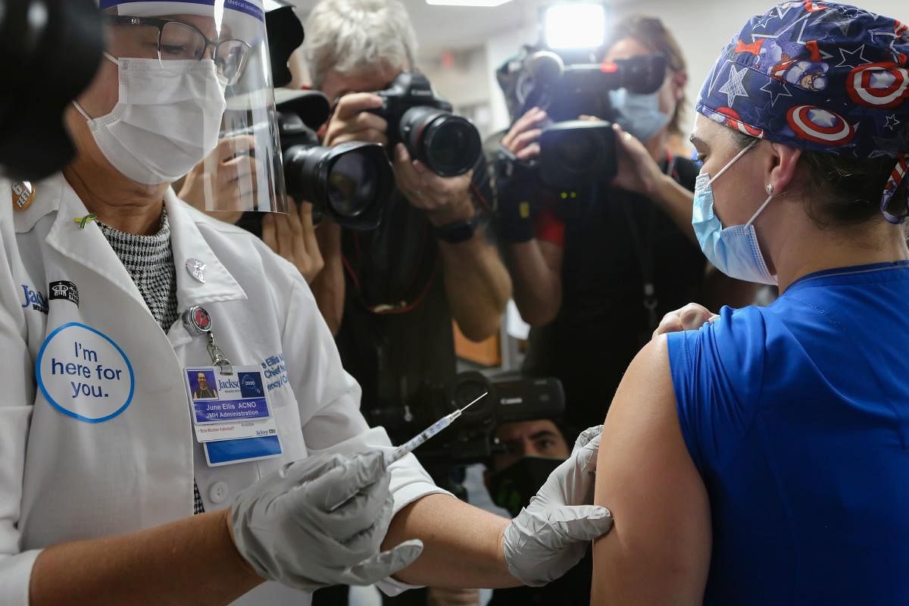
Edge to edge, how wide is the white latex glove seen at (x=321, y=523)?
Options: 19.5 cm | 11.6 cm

11.6 cm

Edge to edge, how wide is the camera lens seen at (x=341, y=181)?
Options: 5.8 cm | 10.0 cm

10.0 cm

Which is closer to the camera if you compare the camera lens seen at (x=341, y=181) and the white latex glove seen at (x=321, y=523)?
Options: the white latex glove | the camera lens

the white latex glove

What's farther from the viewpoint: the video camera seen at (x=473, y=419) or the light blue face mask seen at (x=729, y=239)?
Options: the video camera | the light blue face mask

the video camera

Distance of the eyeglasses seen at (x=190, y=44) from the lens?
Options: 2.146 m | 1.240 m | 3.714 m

1.240 m

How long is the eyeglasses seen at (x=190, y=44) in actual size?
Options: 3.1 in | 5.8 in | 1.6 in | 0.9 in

5.8 in

